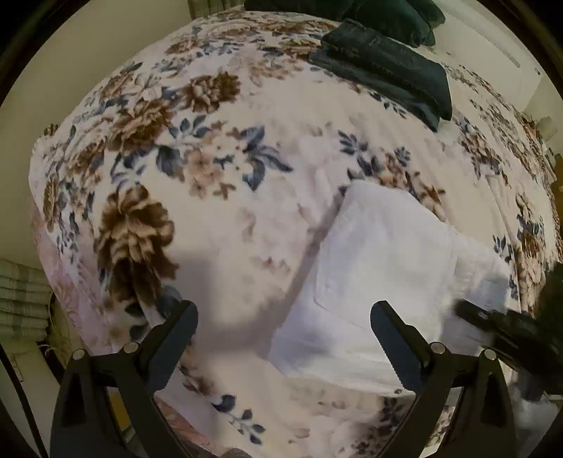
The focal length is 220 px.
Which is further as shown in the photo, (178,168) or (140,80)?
(140,80)

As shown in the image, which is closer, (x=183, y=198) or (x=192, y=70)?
(x=183, y=198)

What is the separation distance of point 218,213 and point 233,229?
28 millimetres

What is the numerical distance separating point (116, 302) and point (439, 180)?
0.48 m

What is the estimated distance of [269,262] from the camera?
0.22 m

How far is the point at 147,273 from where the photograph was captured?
0.21 metres

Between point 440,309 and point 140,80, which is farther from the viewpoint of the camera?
point 140,80

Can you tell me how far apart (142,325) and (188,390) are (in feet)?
0.29

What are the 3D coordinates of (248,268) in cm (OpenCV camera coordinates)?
(-3.6, 3.1, 22.0)

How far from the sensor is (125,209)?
0.23m

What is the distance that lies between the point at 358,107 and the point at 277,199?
226mm

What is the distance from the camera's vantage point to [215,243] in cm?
22.7

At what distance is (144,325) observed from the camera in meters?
0.19

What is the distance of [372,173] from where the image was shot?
0.25 metres

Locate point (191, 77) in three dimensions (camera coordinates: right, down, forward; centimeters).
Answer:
(-19.1, -33.6, 32.3)

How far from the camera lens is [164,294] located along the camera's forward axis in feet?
0.67

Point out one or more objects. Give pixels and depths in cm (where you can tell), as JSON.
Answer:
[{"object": "white pants", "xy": [384, 261]}, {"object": "floral bedspread", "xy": [197, 169], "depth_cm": 25.6}]

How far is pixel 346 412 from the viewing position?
0.595 ft
